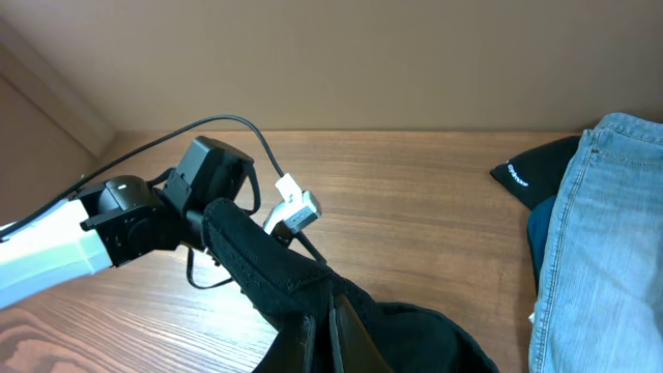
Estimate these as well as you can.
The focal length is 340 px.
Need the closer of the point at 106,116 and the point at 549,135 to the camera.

the point at 549,135

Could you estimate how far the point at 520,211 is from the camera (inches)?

22.8 inches

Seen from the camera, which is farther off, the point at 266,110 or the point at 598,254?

the point at 266,110

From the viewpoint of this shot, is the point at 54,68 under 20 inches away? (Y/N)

N

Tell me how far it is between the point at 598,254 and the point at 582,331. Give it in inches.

4.6 inches

